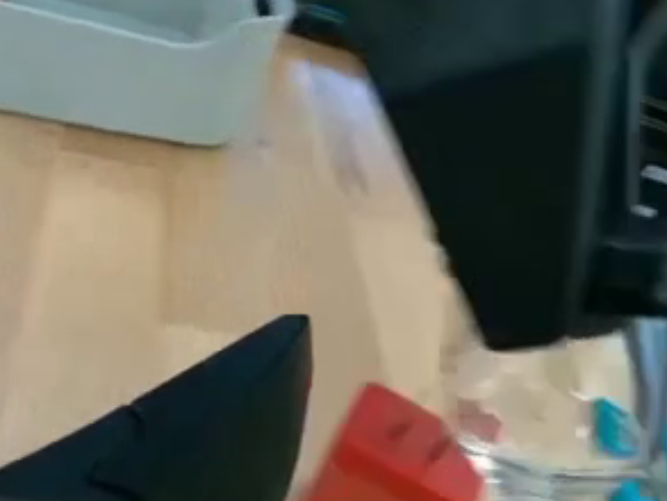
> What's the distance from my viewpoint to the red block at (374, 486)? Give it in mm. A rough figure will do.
217 millimetres.
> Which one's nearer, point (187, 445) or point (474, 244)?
It's point (187, 445).
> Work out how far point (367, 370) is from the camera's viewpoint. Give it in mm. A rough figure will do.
Close to 315 millimetres.
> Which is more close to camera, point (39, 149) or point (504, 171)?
Going with point (504, 171).
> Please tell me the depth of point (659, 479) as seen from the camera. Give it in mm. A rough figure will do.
It's about 309 millimetres away.
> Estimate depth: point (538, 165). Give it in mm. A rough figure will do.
The camera is 85 millimetres from point (538, 165).
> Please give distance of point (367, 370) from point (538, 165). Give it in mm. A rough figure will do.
Looks like 238 millimetres.
